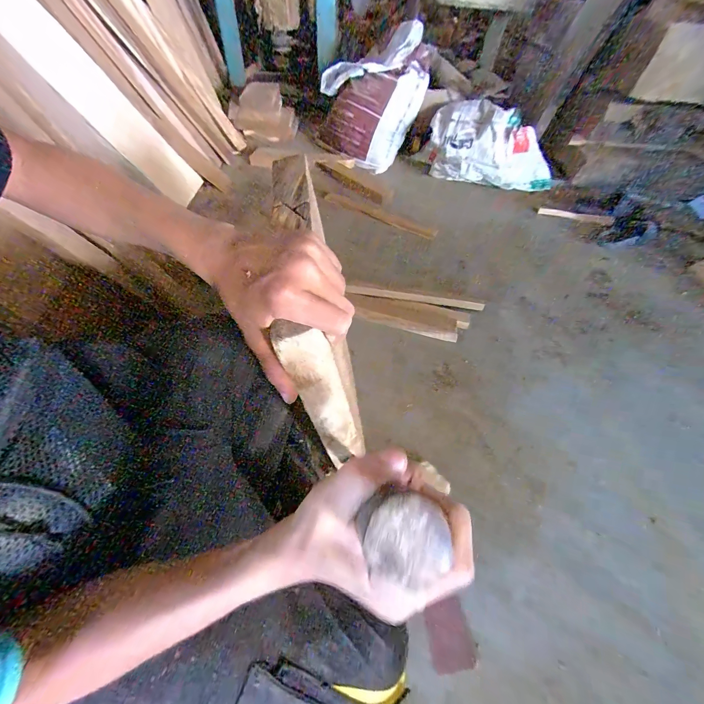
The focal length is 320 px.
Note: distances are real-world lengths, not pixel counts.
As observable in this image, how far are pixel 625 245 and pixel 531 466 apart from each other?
2.942ft

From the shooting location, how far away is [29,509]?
21.8cm

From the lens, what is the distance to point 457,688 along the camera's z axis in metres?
0.392

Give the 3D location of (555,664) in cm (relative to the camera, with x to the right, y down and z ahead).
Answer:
(26.1, 39.9, 41.4)

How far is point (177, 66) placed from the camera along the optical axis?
117.6cm

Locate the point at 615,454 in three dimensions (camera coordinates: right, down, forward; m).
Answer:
(0.479, 0.187, 0.587)

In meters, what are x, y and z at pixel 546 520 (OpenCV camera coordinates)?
(0.313, 0.271, 0.519)

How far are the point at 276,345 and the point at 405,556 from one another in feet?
0.442

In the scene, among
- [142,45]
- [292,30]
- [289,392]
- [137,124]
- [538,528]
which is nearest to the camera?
[289,392]

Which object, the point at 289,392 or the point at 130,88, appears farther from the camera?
the point at 130,88

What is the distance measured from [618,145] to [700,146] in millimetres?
204

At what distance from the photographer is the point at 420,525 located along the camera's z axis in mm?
122

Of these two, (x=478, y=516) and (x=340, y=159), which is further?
(x=340, y=159)

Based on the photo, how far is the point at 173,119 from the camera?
1.063 m

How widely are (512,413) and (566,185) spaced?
1012mm

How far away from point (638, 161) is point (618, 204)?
0.141 meters

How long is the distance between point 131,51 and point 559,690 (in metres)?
1.683

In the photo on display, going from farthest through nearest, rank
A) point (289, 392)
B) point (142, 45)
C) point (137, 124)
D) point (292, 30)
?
1. point (292, 30)
2. point (142, 45)
3. point (137, 124)
4. point (289, 392)

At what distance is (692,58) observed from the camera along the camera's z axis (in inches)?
31.92

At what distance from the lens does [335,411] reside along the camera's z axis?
305 millimetres

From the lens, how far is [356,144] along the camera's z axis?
1338mm

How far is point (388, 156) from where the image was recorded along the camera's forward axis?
1.305 meters

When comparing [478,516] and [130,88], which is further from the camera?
[130,88]
